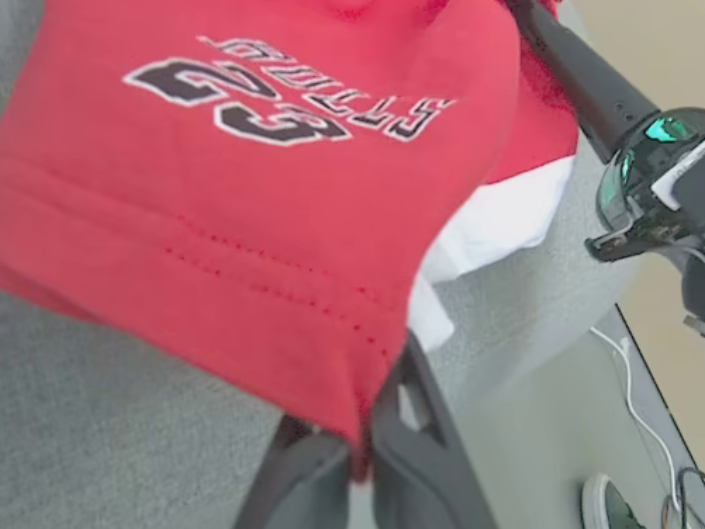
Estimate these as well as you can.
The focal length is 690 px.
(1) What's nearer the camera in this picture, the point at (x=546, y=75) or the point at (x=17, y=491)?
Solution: The point at (x=17, y=491)
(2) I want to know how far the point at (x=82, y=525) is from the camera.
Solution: 6.4 inches
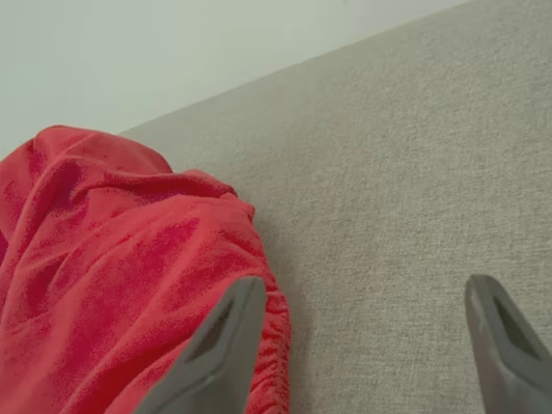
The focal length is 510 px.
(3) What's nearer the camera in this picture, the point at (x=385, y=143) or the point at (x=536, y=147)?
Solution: The point at (x=536, y=147)
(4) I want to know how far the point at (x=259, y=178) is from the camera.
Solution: 12.4 inches
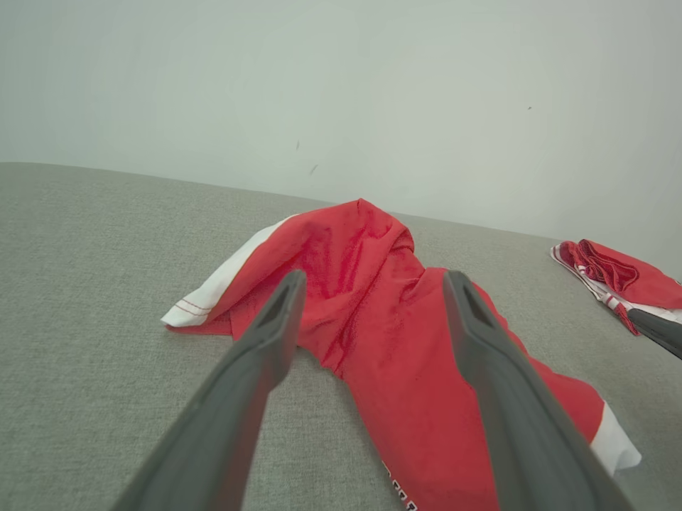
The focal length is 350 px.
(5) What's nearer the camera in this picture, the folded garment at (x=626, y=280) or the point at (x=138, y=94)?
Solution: The folded garment at (x=626, y=280)
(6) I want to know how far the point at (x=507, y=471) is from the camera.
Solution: 2.2 inches
